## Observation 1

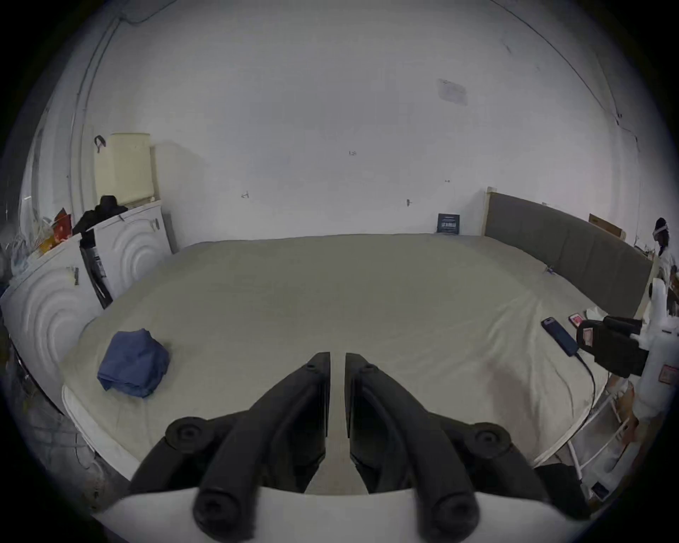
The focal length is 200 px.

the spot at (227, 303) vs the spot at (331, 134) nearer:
the spot at (227, 303)
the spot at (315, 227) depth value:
103.2 centimeters
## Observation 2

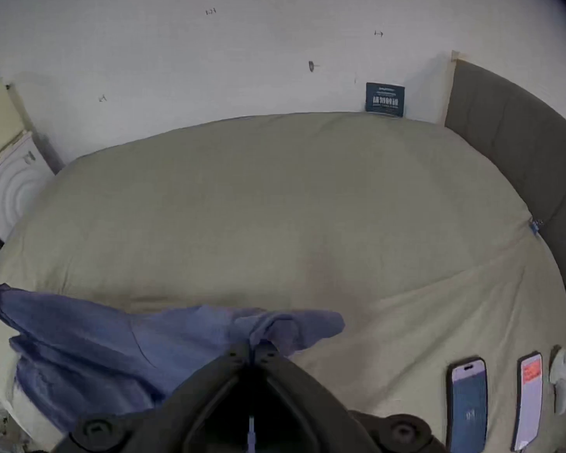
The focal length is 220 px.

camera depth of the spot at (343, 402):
19.5 centimeters
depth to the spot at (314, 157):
53.9 centimeters
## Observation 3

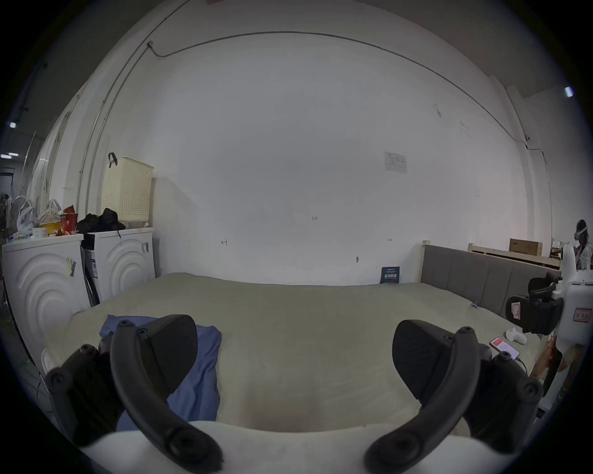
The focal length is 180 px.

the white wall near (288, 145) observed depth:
103.5 centimeters
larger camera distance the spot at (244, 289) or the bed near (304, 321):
the spot at (244, 289)
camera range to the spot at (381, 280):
109.8 centimeters
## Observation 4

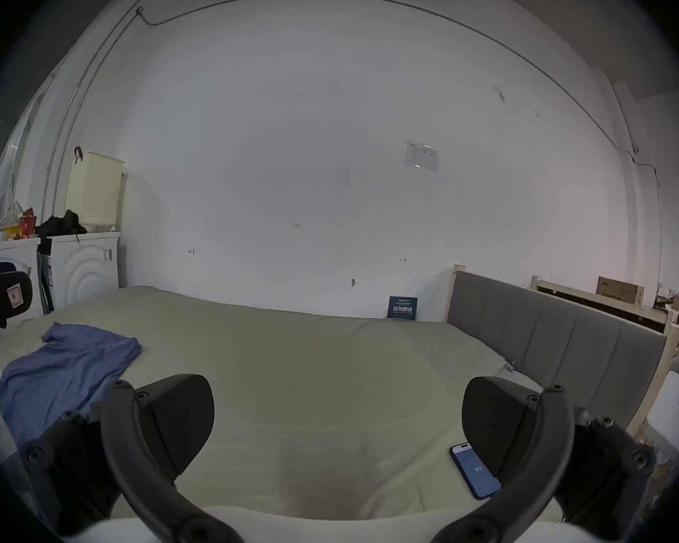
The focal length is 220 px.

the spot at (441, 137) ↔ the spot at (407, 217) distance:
59.5 centimeters
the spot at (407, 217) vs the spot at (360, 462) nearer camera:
the spot at (360, 462)
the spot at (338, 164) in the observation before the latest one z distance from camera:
102.8 centimeters
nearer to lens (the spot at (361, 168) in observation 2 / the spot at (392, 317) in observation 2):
the spot at (392, 317) in observation 2
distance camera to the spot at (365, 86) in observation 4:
107.1 centimeters
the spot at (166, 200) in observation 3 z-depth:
98.3 centimeters
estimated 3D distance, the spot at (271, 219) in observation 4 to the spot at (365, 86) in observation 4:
102.0 centimeters
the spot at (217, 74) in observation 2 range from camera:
73.5 centimeters
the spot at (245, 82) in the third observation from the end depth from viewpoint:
76.9 centimeters
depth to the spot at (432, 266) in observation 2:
30.2 centimeters
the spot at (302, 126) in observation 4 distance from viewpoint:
109.2 centimeters
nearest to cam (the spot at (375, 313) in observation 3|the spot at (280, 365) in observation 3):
the spot at (280, 365) in observation 3
